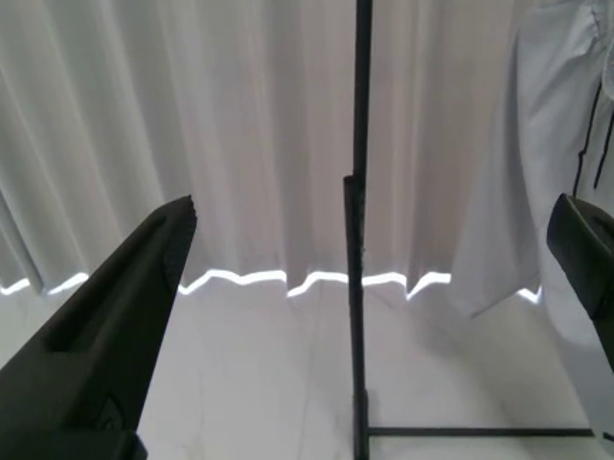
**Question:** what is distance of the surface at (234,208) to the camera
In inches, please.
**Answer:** Roughly 61.4 inches.

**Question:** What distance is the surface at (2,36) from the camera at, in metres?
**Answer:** I'd say 1.275 metres.

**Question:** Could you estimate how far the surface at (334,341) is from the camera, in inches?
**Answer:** It's about 56.0 inches away.

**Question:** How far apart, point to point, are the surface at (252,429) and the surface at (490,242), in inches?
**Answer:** It's about 30.1 inches.

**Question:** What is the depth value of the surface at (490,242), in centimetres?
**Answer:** Estimated at 88.0 centimetres.

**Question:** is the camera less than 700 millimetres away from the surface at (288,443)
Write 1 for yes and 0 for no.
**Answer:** 0

